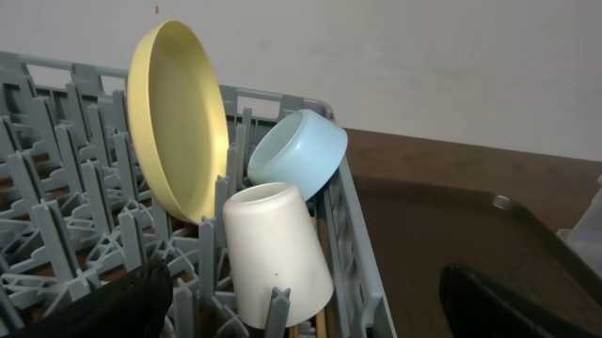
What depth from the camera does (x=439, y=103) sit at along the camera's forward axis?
61.4 centimetres

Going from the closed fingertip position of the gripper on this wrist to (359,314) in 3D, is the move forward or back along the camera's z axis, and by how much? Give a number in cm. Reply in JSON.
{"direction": "forward", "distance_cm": 8.7}

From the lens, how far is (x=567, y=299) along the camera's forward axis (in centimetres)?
32.3

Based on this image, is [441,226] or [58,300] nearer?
[58,300]

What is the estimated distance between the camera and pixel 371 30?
53.8cm

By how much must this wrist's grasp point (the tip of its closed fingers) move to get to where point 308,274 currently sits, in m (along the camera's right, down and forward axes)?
(0.005, 0.038, 0.112)

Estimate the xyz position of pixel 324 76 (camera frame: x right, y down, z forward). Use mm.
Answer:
(39, -176, 575)

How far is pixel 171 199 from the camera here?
0.22 metres

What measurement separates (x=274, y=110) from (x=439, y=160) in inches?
12.92

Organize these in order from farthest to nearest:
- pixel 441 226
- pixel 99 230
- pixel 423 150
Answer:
1. pixel 423 150
2. pixel 441 226
3. pixel 99 230

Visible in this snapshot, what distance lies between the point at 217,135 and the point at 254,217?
0.20 metres

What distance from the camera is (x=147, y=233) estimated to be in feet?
0.99

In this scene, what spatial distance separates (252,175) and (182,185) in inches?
2.67

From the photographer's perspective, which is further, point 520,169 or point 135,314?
point 520,169

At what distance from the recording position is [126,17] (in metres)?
0.51

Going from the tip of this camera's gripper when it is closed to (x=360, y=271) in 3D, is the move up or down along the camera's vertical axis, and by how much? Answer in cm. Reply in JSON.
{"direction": "down", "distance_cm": 3.1}

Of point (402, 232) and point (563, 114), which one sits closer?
point (402, 232)

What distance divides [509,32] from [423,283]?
50.6 centimetres

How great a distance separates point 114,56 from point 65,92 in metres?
0.15

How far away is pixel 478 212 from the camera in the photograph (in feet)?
1.45

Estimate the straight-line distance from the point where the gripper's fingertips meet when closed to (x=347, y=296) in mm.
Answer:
135

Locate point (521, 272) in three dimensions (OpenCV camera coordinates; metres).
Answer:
(0.251, 0.119, 0.348)

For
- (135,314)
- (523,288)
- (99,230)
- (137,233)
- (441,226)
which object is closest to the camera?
(135,314)

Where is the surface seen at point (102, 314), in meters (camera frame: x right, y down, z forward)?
(-0.044, 0.032, 0.066)

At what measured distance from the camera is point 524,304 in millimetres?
65

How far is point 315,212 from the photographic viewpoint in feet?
1.15

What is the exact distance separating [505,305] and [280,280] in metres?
0.15
